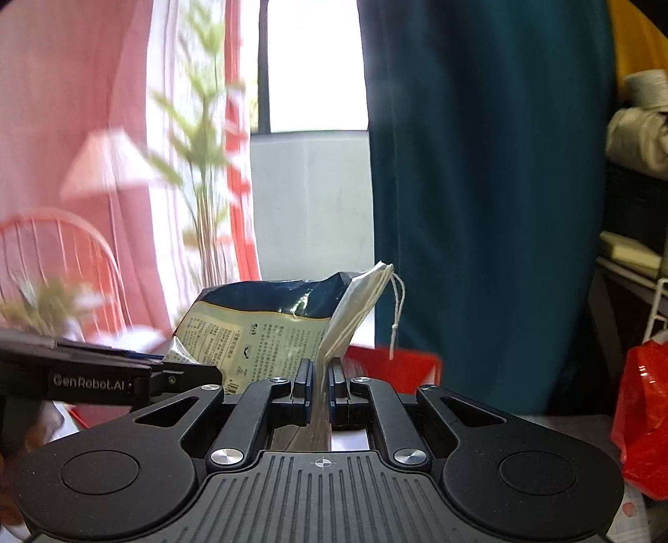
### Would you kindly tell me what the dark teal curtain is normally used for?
Blocking light and giving privacy

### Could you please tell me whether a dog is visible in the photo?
No, there is no dog visible.

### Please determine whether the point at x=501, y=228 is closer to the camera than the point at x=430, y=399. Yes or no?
no

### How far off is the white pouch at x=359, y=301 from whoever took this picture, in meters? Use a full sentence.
The camera's distance to the white pouch at x=359, y=301 comes out to 0.144 metres.

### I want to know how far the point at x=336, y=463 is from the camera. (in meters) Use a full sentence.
The range from the camera to the point at x=336, y=463 is 0.055 metres.

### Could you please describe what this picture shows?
A black gripper holds a white drawstring pouch in front of a blue and cream printed packet, with pink and dark teal curtains by a window in the background.

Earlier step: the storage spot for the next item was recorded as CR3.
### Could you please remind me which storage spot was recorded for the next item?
The recorded storage spot was CR3.

